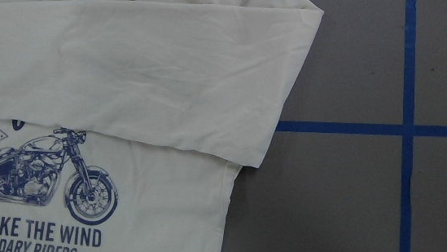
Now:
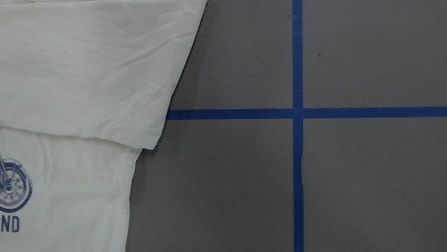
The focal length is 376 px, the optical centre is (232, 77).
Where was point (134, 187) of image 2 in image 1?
[230, 205]
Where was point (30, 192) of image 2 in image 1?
[115, 204]
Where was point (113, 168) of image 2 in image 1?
[210, 184]
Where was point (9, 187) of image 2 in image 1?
[92, 198]
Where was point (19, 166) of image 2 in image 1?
[106, 175]
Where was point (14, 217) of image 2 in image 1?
[95, 230]
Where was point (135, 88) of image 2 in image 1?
[242, 100]
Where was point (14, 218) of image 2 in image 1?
[95, 231]
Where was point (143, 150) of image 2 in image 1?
[245, 167]
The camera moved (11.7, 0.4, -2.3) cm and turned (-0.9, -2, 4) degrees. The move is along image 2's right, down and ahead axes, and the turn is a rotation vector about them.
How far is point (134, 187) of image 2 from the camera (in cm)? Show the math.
Match in image 1: (230, 205)
Lens distortion: small
With the camera's turn undone = (230, 205) rotated by (0.9, 2, -4) degrees = (252, 198)
Parallax in x = 252 − 134 = 118 px
Pixels from centre = 252 − 232 = 20 px
Depth = (focal length × move right − pixels from centre × move ahead) / parallax = (376 × 11.7 − 20 × (-2.3)) / 118 = (4399.2 − (-46)) / 118 = 4445.2 / 118 = 37.7 cm
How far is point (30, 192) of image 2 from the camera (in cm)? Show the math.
Match in image 1: (115, 204)
Lens distortion: small
With the camera's turn undone = (115, 204) rotated by (0.9, 2, -4) degrees = (139, 204)
Parallax in x = 139 − 30 = 109 px
Pixels from centre = 139 − 232 = -93 px
Depth = (focal length × move right − pixels from centre × move ahead) / parallax = (376 × 11.7 − (-93) × (-2.3)) / 109 = (4399.2 − 213.9) / 109 = 4185.3 / 109 = 38.4 cm
